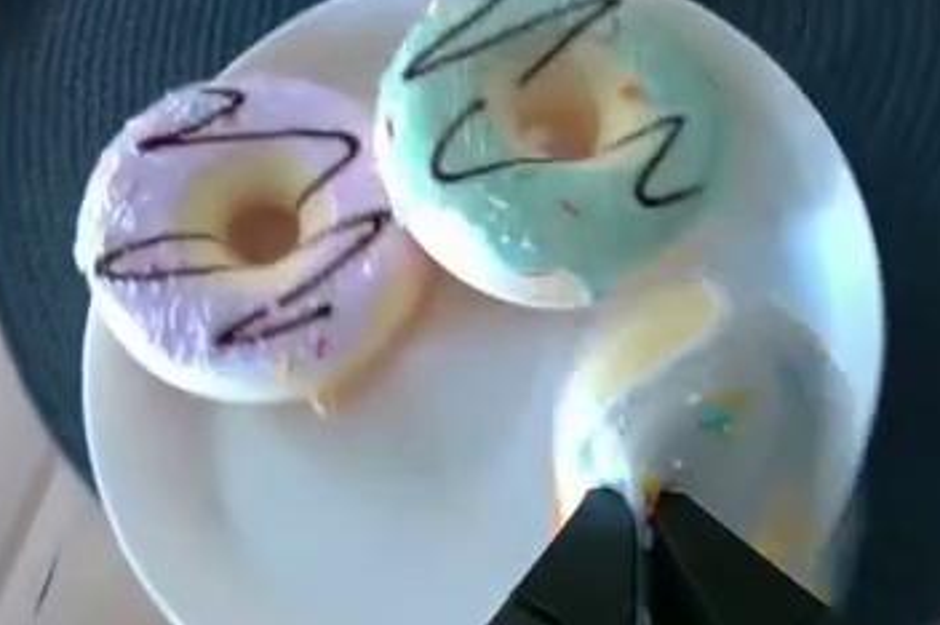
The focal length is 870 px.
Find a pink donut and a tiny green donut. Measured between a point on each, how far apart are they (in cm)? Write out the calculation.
Pink donut: pixel (249, 260), depth: about 20.1 cm
Tiny green donut: pixel (548, 129), depth: about 19.4 cm
Difference in the image plane: about 7.5 cm
Depth difference = 20.1 - 19.4 = 0.7 cm
Distance = sqrt(difference in the image plane^2 + depth difference^2) = sqrt(7.5^2 + 0.7^2) = 7.5 cm
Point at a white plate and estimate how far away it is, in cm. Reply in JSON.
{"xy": [335, 540], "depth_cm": 21.7}
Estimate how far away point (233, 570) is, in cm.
21.6
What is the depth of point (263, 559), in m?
0.217
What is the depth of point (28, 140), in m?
0.266
